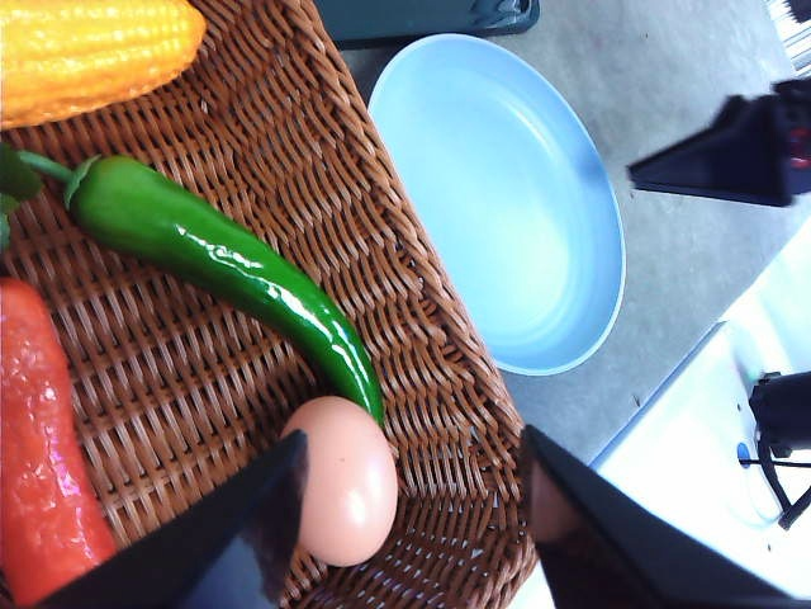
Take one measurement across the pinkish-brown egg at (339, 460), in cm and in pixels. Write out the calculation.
Real size ≈ 6.1 cm
Edge pixels: (329, 396), (357, 563)
Size in pixels = sqrt((357 - 329)^2 + (563 - 396)^2) = 169 px
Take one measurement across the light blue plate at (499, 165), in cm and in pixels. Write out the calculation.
Real size ≈ 20.9 cm
Edge pixels: (434, 35), (592, 352)
Size in pixels = sqrt((592 - 434)^2 + (352 - 35)^2) = 354 px
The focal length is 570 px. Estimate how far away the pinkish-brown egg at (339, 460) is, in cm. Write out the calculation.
Distance from the camera = focal length * real size / size in pixels = 570 * 6.1 / 169 = 20.6 cm
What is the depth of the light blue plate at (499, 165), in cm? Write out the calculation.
Distance from the camera = focal length * real size / size in pixels = 570 * 20.9 / 354 = 33.7 cm
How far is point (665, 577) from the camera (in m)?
0.07
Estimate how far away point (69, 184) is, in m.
0.19
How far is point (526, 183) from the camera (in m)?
0.38
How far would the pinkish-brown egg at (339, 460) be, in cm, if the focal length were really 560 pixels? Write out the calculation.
Distance from the camera = focal length * real size / size in pixels = 560 * 6.1 / 169 = 20.2 cm
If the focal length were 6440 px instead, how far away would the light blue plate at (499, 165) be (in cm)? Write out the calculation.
Distance from the camera = focal length * real size / size in pixels = 6440 * 20.9 / 354 = 380.2 cm
